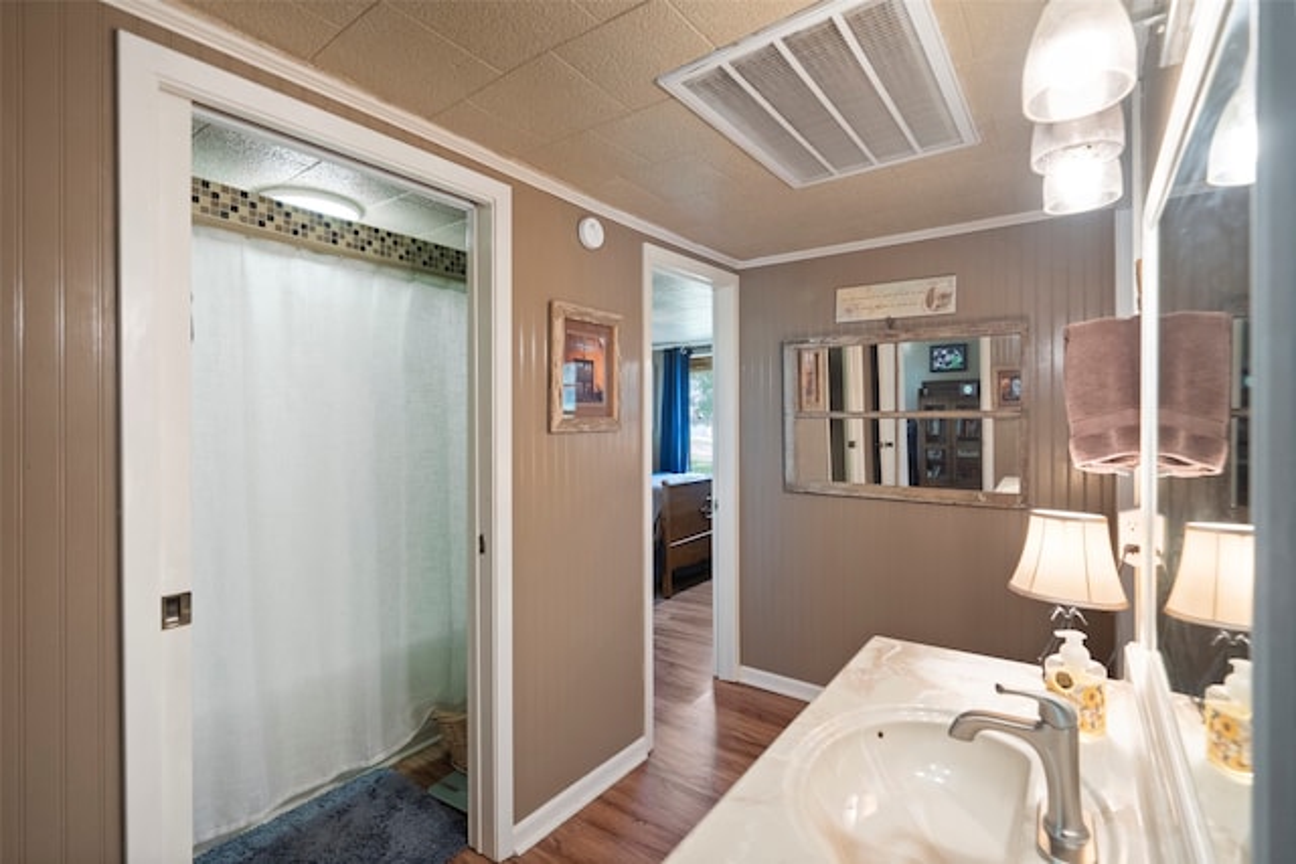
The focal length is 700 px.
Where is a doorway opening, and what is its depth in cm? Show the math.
Position in the image: (325, 478)
Endpoints: (312, 150), (331, 788)
Apparent span = sqrt((331 - 312)^2 + (788 - 150)^2) = 638 px
Actual span: about 195.0 cm
Distance = focal length * actual span / apparent span = 700 * 195.0 / 638 = 213.9 cm
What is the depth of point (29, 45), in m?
1.107
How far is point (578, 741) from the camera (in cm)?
209.4
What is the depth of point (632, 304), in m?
2.291
